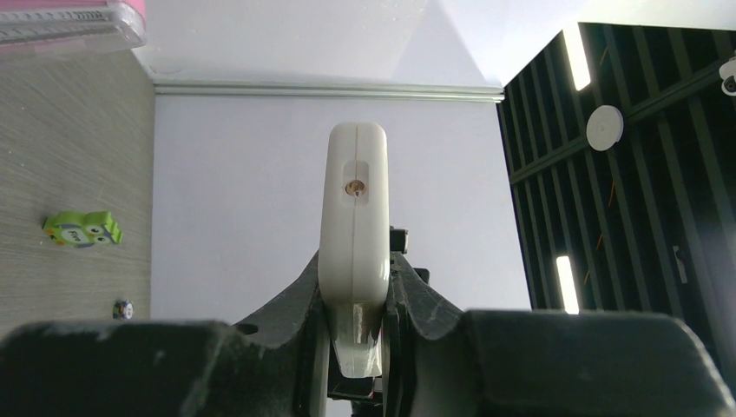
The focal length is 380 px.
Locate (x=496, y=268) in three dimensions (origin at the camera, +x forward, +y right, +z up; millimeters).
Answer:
(995, 340, -158)

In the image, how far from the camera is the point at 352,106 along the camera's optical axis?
1.01 m

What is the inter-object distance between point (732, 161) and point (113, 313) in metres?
2.18

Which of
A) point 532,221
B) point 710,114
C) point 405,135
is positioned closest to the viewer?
point 405,135

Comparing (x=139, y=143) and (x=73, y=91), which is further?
(x=139, y=143)

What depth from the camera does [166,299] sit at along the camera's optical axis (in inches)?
31.99

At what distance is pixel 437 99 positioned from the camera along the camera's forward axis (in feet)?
3.51

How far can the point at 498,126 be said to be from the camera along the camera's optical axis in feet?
3.58

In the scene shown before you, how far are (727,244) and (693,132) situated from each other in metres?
0.52

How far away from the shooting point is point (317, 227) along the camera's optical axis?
0.92 m

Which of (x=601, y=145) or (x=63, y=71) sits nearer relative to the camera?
(x=63, y=71)

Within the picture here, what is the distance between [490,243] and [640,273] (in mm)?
1341

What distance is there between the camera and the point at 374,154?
0.10 meters

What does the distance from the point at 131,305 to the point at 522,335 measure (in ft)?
2.61

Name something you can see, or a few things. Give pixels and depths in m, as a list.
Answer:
- remote (354, 200): 0.096 m

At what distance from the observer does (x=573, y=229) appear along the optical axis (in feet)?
7.71

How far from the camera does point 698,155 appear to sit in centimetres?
169.0

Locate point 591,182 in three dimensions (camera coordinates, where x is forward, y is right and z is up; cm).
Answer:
(218.9, 131.5, 16.1)
